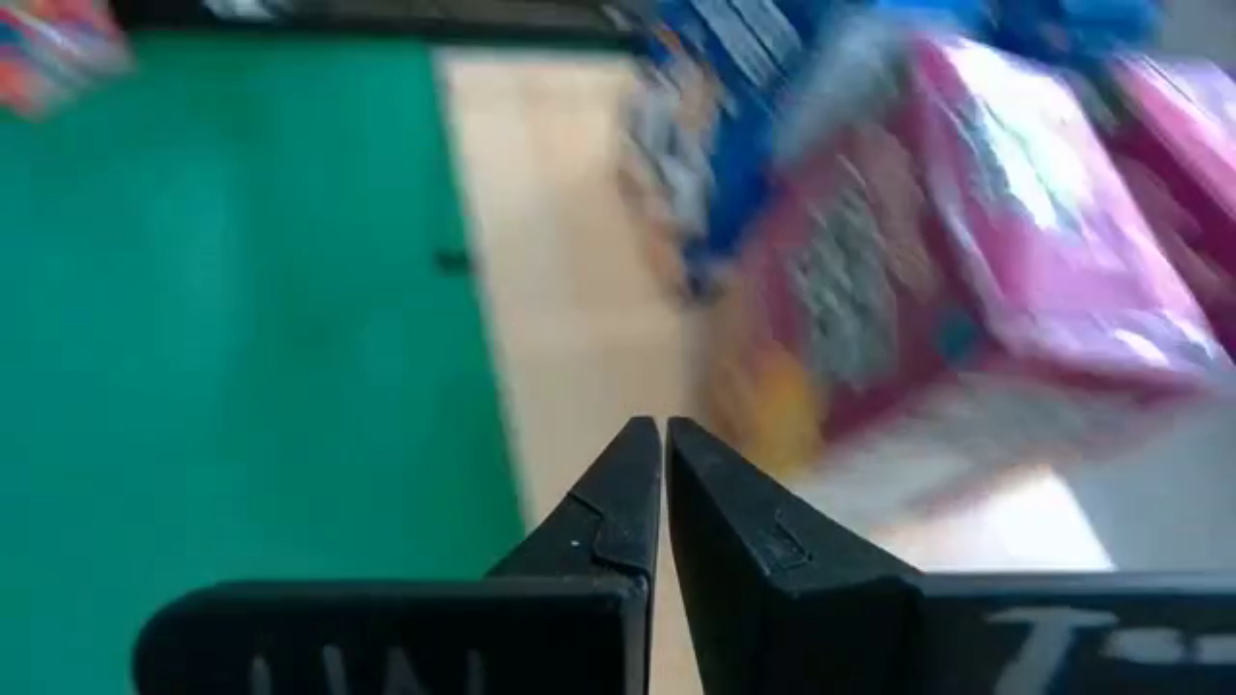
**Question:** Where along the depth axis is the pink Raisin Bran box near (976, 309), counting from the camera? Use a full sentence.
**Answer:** The camera is separated from the pink Raisin Bran box near (976, 309) by 102 mm.

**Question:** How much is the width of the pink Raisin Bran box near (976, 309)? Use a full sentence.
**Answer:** Width-wise, the pink Raisin Bran box near (976, 309) comes in at 94 mm.

